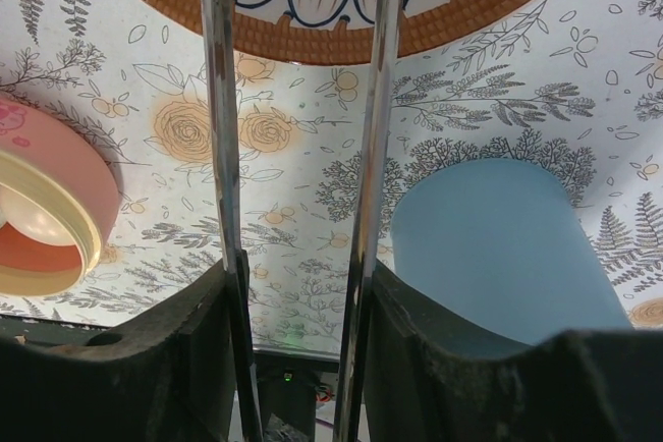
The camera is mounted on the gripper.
Suppose a robot must pull the white egg seen at [25, 215], not push it, so it lines up with the image centre. Which side of the white egg seen at [25, 215] should the gripper hold, right or left?
Right.
For a person standing where the camera is and facing the same way, which hand, left or right, is nearer to the white egg seen at [25, 215]?
Left.
